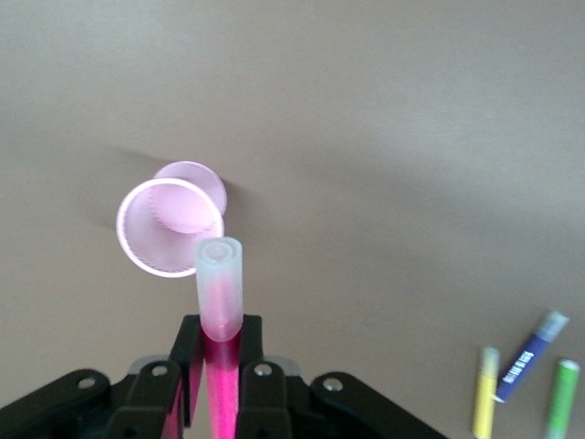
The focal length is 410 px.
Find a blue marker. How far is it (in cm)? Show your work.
Position in the image: (555, 320)
Endpoints: (495, 397), (560, 314)
Size in pixels = √((560 - 495)² + (397 - 314)²) = 105 px
True size ≈ 12.7 cm
Depth = focal length × true size / size in pixels = 410 × 12.7 / 105 = 49.6 cm
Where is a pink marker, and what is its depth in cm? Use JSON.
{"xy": [218, 255], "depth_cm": 13.2}
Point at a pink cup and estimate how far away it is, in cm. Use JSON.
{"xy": [174, 210], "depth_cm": 44.6}
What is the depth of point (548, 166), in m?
0.434
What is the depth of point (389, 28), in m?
0.399
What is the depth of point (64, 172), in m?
0.441
